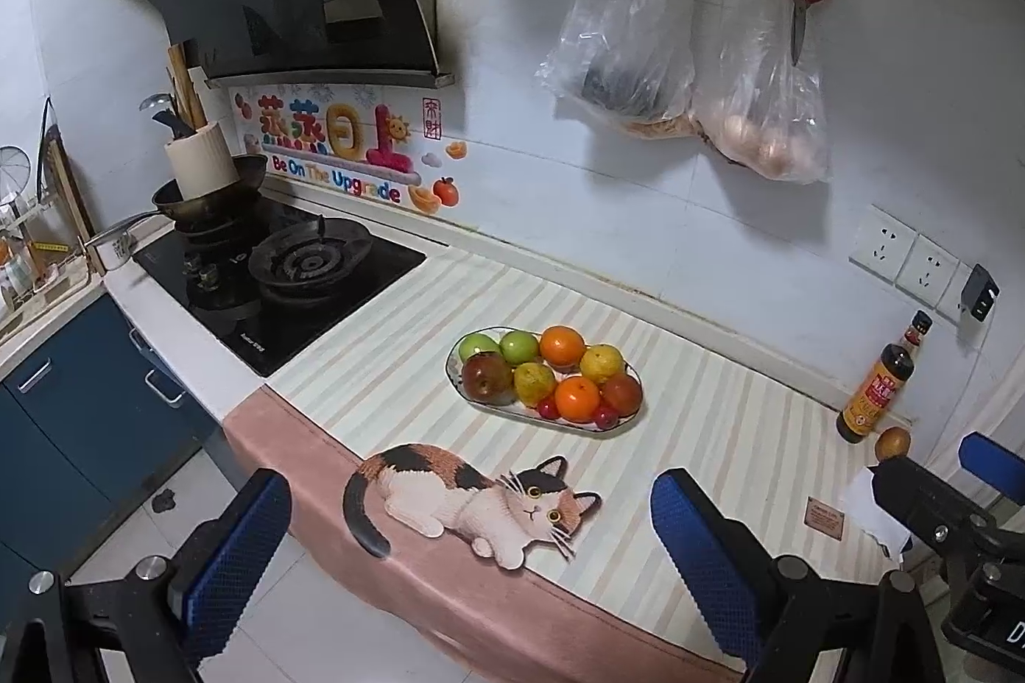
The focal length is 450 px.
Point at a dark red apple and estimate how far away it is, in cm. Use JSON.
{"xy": [487, 380], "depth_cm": 55.3}
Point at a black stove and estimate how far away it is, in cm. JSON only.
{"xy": [201, 268], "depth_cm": 80.5}
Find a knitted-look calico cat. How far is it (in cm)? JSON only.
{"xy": [430, 490], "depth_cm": 51.2}
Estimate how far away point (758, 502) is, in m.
0.474
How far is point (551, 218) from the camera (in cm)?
74.3
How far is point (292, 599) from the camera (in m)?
1.044
